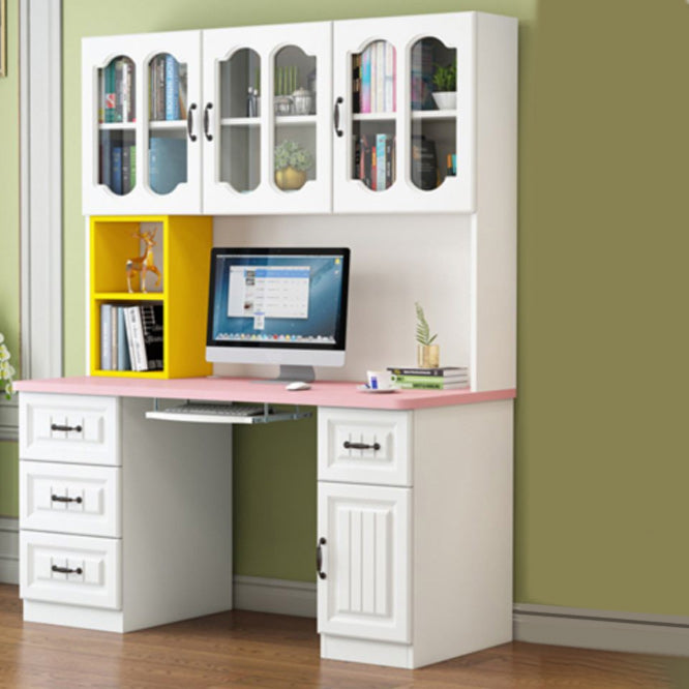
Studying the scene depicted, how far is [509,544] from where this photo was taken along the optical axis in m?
7.09

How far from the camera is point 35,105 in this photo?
837cm

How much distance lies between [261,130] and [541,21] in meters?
0.94

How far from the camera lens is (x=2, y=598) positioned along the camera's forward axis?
8.06 m

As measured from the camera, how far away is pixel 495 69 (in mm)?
6818

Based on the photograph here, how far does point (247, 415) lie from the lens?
6750 millimetres

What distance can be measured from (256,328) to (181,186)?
20.4 inches

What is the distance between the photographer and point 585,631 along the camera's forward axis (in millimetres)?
6992

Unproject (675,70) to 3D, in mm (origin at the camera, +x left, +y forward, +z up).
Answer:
(-975, 6737, 807)

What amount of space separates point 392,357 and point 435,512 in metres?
0.92

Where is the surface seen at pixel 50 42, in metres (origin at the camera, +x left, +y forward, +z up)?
(1.07, 8.32, 1.10)

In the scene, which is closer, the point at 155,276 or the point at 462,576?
the point at 462,576

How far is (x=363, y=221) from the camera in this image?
24.4ft

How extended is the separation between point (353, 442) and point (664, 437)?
3.19 ft

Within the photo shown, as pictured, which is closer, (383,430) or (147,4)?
(383,430)

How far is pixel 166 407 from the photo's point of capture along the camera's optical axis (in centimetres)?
733

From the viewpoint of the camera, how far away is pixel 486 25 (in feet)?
22.1

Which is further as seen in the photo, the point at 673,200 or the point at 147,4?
the point at 147,4

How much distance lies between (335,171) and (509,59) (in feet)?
2.06

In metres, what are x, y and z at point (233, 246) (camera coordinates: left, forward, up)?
(0.38, 7.79, 0.33)

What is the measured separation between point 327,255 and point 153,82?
85cm
